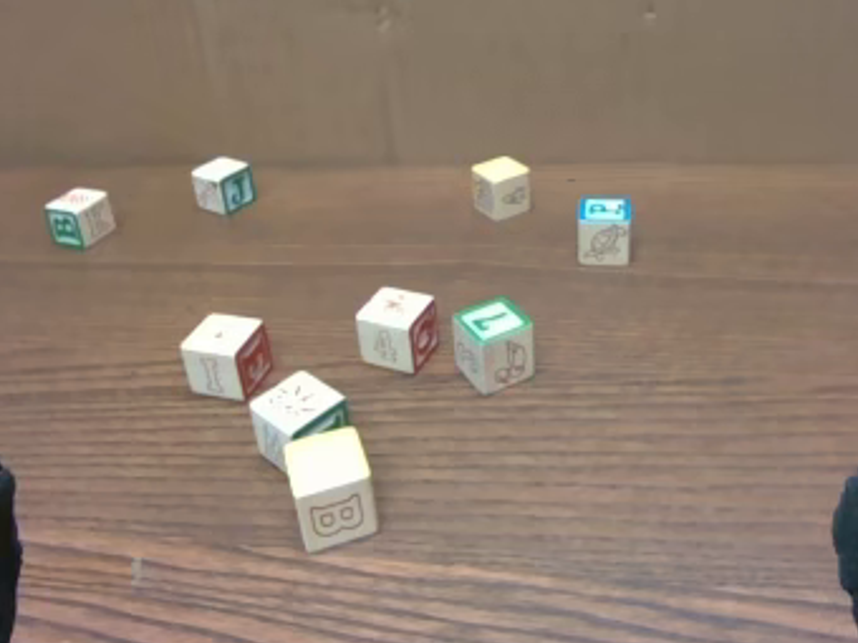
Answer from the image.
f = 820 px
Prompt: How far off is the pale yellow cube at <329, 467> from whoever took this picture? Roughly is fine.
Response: 31 cm

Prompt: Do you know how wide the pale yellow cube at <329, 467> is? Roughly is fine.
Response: 3 cm

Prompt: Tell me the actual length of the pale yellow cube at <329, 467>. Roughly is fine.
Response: 4 cm

